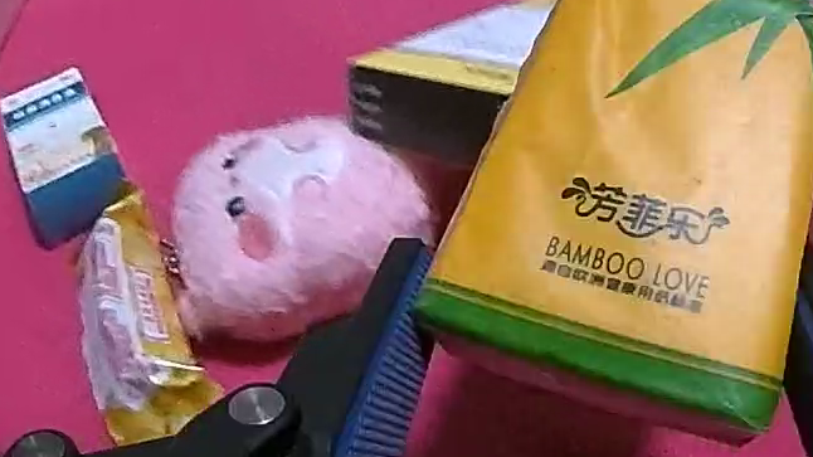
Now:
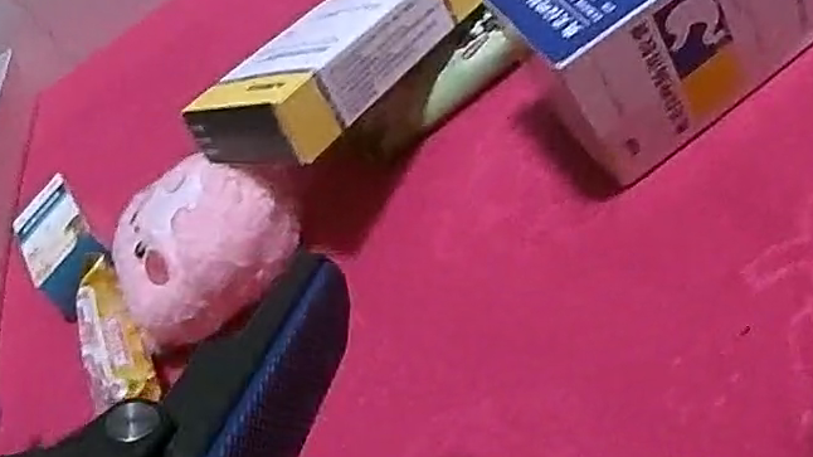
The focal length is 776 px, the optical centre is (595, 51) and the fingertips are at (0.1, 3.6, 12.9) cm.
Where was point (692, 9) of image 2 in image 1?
out of view
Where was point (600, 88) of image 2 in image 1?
out of view
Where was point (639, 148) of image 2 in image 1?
out of view
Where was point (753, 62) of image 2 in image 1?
out of view
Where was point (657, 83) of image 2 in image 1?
out of view
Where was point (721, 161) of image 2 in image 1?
out of view
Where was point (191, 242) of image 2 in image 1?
[320, 222]
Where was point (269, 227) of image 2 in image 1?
[413, 234]
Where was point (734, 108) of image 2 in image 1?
out of view
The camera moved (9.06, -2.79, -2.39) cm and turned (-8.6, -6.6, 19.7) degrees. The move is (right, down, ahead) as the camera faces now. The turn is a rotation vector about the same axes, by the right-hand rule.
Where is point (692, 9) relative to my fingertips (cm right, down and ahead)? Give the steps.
Same point in image 1: out of view, so can't triangulate
Depth by eye ≈ 19.3 cm
Right of the camera = (x − centre x) × depth ÷ focal length = (692 − 595) × 19.3 ÷ 776 = 2.4 cm
Down from the camera = (y − centre y) × depth ÷ focal length = (9 − 51) × 19.3 ÷ 776 = -1.0 cm
From the fingertips = (right, down, depth) − fingertips = (2.4, -1.0, 19.3) − (0.1, 3.6, 12.9) = (2.3, -4.6, 6.4) cm
Between the fingers? no
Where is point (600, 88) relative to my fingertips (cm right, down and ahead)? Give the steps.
Same point in image 1: out of view, so can't triangulate
Depth by eye ≈ 19.3 cm
Right of the camera = (x − centre x) × depth ÷ focal length = (600 − 595) × 19.3 ÷ 776 = 0.1 cm
Down from the camera = (y − centre y) × depth ÷ focal length = (88 − 51) × 19.3 ÷ 776 = 0.9 cm
From the fingertips = (right, down, depth) − fingertips = (0.1, 0.9, 19.3) − (0.1, 3.6, 12.9) = (0.0, -2.7, 6.4) cm
Between the fingers? no
